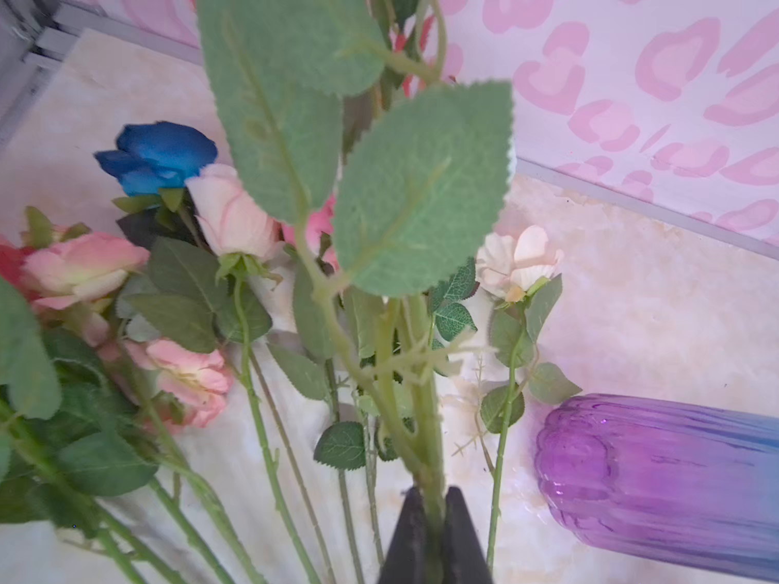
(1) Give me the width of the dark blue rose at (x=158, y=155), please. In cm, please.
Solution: Roughly 5.9 cm.
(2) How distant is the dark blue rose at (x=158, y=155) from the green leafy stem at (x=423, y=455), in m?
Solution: My estimate is 0.265 m.
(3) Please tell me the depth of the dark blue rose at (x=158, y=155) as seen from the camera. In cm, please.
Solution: 22.9 cm or so.
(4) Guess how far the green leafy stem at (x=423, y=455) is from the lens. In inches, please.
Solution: Roughly 3.2 in.
